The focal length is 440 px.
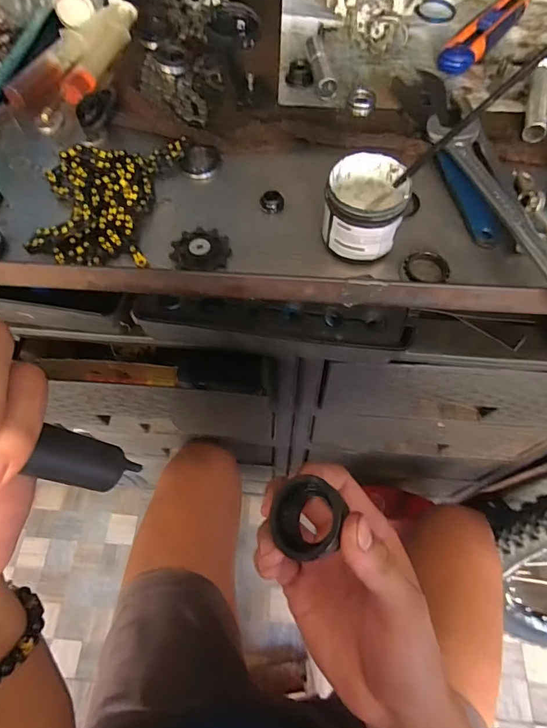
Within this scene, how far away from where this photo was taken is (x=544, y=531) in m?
0.604

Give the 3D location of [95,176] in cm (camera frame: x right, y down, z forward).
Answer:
(-14.0, -14.7, 34.0)

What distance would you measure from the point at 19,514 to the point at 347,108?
1.293 feet

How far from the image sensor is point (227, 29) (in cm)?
43.7

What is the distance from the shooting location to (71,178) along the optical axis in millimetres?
339

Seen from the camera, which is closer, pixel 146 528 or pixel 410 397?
pixel 410 397

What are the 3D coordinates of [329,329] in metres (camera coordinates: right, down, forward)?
(0.048, -0.029, 0.378)

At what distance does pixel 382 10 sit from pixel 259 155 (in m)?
0.213

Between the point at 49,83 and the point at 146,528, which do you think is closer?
the point at 49,83

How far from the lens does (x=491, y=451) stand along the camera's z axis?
2.156 ft

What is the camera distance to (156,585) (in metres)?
0.516

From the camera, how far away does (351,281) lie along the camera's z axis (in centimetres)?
28.5

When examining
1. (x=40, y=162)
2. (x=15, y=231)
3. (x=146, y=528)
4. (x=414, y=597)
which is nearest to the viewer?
(x=414, y=597)

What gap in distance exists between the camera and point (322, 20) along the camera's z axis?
0.440 m

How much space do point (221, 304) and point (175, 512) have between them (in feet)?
1.095

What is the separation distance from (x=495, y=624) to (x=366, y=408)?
0.986 feet

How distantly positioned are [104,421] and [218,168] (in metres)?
0.320

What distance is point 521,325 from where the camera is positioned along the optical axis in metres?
0.421

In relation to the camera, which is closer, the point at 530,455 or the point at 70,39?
the point at 70,39

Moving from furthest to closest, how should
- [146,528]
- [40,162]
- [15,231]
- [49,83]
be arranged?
[146,528] > [49,83] > [40,162] > [15,231]

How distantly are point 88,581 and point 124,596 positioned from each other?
1.892 ft

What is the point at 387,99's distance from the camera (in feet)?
1.268

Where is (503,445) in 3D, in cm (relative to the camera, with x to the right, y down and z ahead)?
(32.6, 11.6, 63.2)
